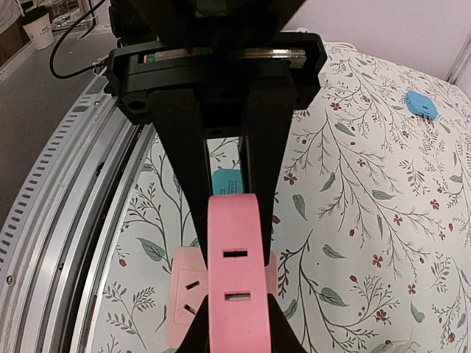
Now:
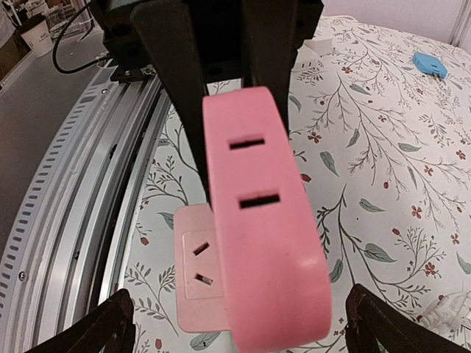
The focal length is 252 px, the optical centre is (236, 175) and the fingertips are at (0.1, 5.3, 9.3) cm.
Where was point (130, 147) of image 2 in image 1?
[116, 165]
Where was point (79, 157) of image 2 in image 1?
[68, 171]
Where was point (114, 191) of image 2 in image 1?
[98, 208]
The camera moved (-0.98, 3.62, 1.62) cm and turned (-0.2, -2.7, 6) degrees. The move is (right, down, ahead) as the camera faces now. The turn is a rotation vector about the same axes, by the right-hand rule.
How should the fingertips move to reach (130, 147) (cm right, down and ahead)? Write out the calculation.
Match in image 1: (116, 165)
Lens distortion: too large to triangulate
Estimated depth ~ 26.8 cm
Right of the camera ~ -12.1 cm
Down from the camera ~ -3.1 cm
Offset = (right, down, depth) - fingertips = (-12.1, -3.1, 26.8) - (0.1, 5.3, 9.3) = (-12.2, -8.4, 17.5) cm
If I closed now, would that point be between the fingertips? no
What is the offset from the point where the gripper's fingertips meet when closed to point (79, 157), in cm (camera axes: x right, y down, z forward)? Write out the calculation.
Match in image 1: (68, 171)
Lens distortion: too large to triangulate
Estimated depth ~ 26.0 cm
Right of the camera ~ -18.7 cm
Down from the camera ~ -2.1 cm
Offset = (right, down, depth) - fingertips = (-18.7, -2.1, 26.0) - (0.1, 5.3, 9.3) = (-18.8, -7.4, 16.7) cm
If I closed now, would that point be between the fingertips? no
